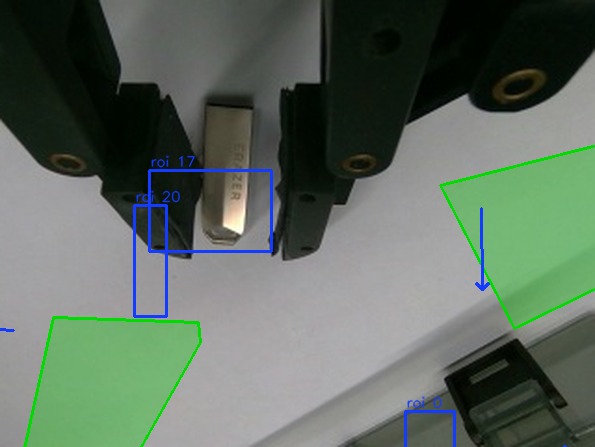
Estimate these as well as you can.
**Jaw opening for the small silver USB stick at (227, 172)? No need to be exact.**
My estimate is 1 cm.

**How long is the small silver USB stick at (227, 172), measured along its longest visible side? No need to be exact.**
4 cm.

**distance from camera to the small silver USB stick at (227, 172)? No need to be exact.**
About 11 cm from the camera.

